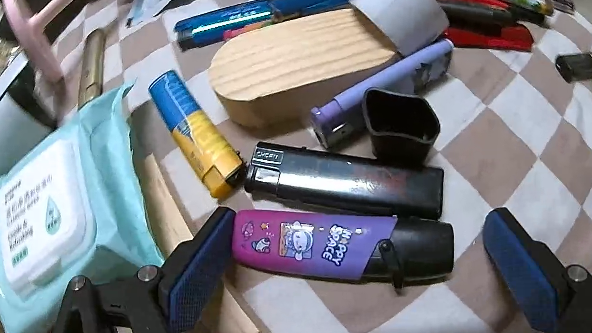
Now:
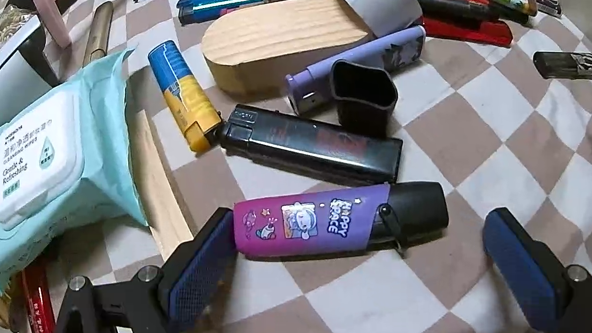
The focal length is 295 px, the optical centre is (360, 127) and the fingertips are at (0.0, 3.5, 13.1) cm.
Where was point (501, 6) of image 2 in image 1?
[518, 8]
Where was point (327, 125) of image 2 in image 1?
[362, 159]
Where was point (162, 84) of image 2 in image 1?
[169, 122]
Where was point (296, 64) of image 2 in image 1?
[321, 94]
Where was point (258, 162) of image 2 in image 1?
[290, 206]
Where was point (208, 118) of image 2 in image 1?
[227, 160]
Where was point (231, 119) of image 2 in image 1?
[254, 161]
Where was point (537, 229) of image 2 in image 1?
[574, 241]
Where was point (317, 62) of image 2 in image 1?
[344, 90]
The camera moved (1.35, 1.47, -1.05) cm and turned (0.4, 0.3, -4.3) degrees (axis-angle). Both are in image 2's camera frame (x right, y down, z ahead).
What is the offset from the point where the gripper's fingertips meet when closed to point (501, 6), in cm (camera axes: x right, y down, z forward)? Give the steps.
Match in image 1: (518, 8)
Lens distortion: too large to triangulate
Estimated depth ≈ 19.0 cm
Right of the camera ≈ 10.6 cm
Down from the camera ≈ -9.1 cm
From the fingertips = (right, down, depth) − fingertips = (10.6, -9.1, 19.0) − (0.0, 3.5, 13.1) = (10.6, -12.6, 5.9) cm
Between the fingers? no
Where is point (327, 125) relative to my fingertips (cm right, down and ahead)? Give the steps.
Match in image 1: (362, 159)
Lens distortion: small
Corrected for the turn = (362, 159) rotated by (-0.4, -0.3, 4.3) degrees = (358, 161)
Disparity in y = 161 − 125 = 36 px
Pixels from centre = 161 − 127 = 34 px
Depth = (focal length × move down − pixels from centre × move ahead) / disparity = (295 × 1.47 − 34 × (-1.05)) / 36 = (433.65 − (-35.7)) / 36 = 469.35 / 36 = 13.0 cm
Right of the camera = (x − centre x) × depth / focal length = (327 − 360) × 13.0 / 295 = -1.5 cm
Down from the camera = (y − centre y) × depth / focal length = (125 − 127) × 13.0 / 295 = -0.1 cm
From the fingertips = (right, down, depth) − fingertips = (-1.5, -0.1, 13.0) − (0.0, 3.5, 13.1) = (-1.5, -3.6, -0.1) cm
Between the fingers? no
